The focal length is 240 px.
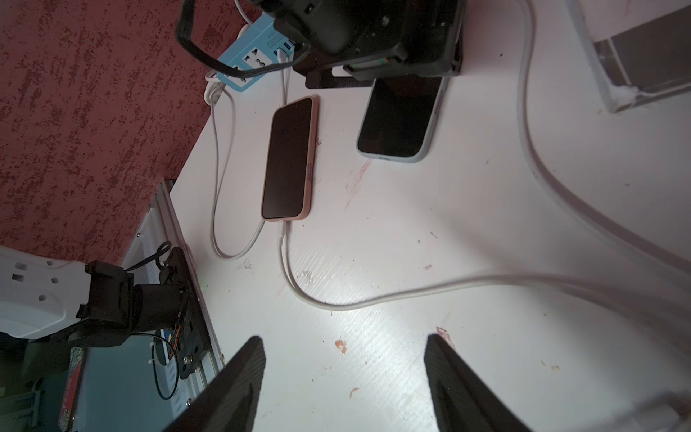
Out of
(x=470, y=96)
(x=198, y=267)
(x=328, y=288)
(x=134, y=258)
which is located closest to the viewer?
(x=470, y=96)

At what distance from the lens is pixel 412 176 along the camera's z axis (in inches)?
8.72

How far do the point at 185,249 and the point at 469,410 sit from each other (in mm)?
489

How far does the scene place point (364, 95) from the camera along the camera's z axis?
273 mm

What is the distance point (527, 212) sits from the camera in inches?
6.61

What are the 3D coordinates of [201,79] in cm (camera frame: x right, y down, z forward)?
(-29.5, -26.1, 51.3)

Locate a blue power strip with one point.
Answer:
(242, 63)

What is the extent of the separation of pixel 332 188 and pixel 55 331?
314mm

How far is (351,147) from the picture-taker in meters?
0.268

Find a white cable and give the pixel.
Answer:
(337,306)

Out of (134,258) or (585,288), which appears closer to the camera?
(585,288)

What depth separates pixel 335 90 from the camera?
0.300 metres

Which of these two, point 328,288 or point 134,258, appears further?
point 134,258

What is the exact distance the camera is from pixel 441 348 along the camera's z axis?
0.083 m

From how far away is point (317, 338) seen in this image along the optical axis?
24.3 centimetres

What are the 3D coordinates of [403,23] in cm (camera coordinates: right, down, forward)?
(3.6, -10.1, 13.9)

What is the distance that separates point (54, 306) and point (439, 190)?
15.33 inches

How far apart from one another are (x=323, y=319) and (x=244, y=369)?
0.175m

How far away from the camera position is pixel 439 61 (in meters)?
0.146
